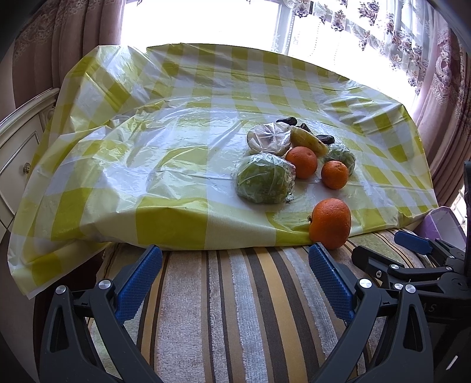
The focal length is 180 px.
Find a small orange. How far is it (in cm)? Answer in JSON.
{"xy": [301, 157], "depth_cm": 20.1}
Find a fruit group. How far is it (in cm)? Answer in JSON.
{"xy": [331, 217], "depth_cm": 13.5}
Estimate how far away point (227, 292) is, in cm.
11.3
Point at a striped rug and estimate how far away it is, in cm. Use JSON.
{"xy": [239, 315], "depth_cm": 10.1}
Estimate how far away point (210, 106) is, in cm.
37.7
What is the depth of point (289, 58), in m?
0.52
